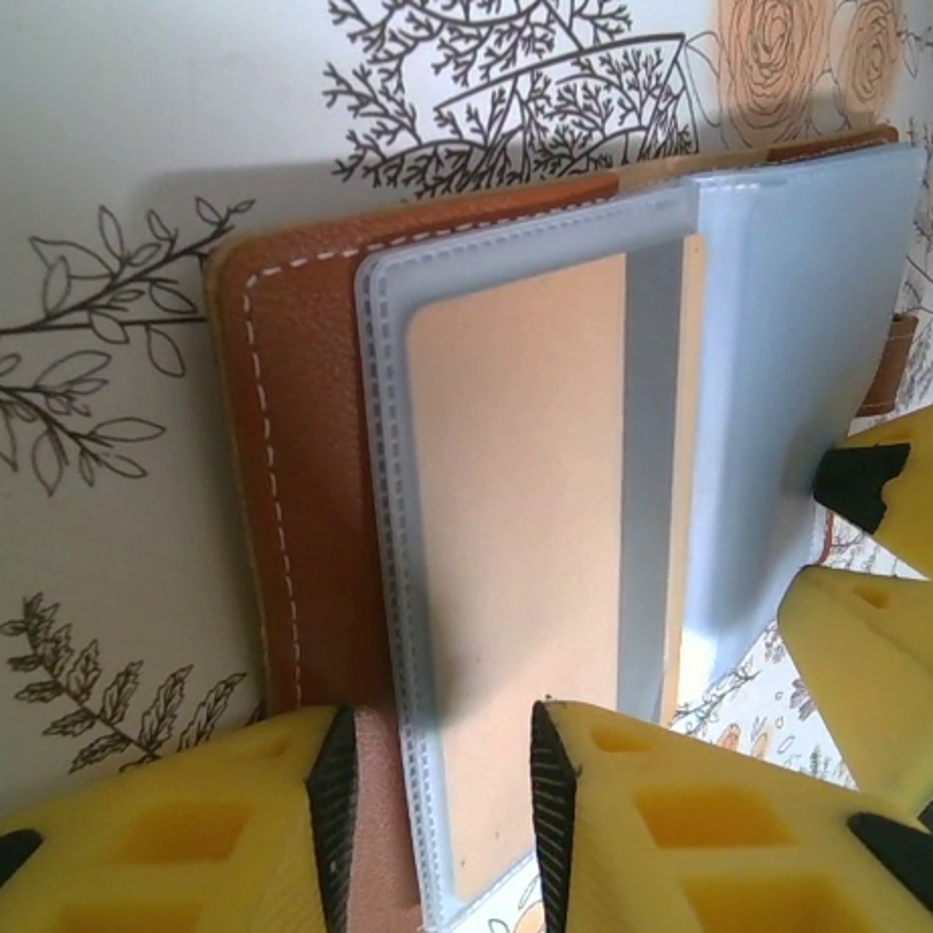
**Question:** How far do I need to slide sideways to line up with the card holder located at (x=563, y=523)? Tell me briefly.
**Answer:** 0.6in right or so.

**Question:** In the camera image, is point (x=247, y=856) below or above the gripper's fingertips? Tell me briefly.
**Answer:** Point (x=247, y=856) appears below the gripper's fingertips in the camera image.

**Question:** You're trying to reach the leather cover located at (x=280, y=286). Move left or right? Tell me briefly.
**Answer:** Hmm, left.

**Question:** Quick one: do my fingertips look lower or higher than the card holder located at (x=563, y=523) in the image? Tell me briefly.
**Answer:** The fingertips are lower in the image.

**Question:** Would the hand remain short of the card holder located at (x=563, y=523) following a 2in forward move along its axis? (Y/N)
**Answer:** N

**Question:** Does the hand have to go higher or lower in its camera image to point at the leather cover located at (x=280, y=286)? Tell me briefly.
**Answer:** In the picture, up.

